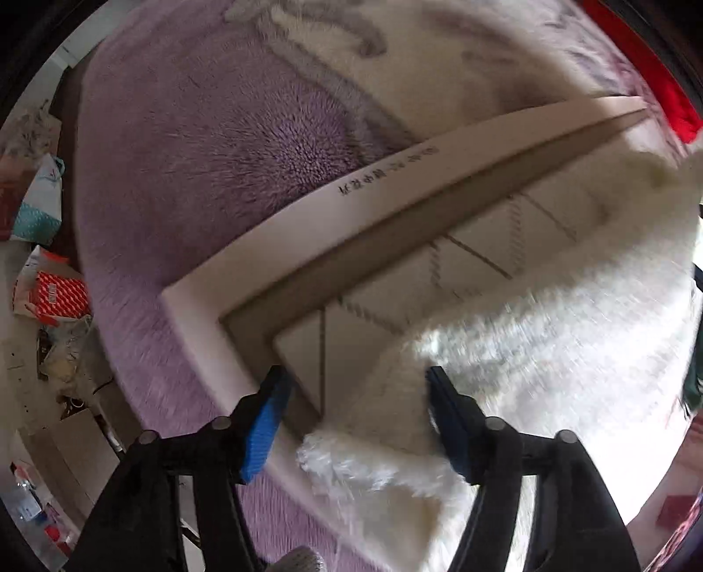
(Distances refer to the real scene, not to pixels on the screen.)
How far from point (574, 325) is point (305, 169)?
0.170m

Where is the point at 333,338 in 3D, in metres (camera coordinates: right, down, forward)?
(-0.008, 0.019, 0.124)

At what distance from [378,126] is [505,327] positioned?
0.416 ft

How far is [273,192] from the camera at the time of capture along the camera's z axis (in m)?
0.127

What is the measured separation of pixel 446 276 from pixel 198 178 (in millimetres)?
145

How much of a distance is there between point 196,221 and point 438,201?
0.129 metres

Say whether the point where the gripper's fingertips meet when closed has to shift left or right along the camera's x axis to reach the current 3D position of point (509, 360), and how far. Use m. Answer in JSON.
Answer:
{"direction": "right", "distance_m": 0.078}

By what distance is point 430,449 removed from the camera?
0.095 metres

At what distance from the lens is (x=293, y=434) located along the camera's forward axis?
0.402 ft

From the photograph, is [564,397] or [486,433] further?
[564,397]

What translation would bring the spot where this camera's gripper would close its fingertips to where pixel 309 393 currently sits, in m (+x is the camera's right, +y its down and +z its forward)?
(-0.019, 0.011, -0.008)

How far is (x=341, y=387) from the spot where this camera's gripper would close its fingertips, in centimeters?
1.1

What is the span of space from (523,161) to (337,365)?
0.166 m

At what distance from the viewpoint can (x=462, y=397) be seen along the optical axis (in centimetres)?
9.0

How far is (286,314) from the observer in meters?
0.124

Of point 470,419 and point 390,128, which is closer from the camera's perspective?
point 470,419

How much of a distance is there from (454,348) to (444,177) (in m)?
0.088

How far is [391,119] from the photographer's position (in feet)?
0.426

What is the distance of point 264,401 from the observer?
0.296 feet

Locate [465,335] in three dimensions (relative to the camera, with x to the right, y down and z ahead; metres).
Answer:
(0.053, 0.017, 0.115)

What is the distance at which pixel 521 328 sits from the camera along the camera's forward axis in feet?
0.364

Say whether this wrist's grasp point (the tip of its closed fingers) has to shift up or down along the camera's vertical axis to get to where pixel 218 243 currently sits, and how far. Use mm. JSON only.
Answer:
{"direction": "up", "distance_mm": 63}

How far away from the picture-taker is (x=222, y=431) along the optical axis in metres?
0.073

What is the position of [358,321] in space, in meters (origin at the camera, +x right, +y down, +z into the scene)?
(0.004, 0.011, 0.125)
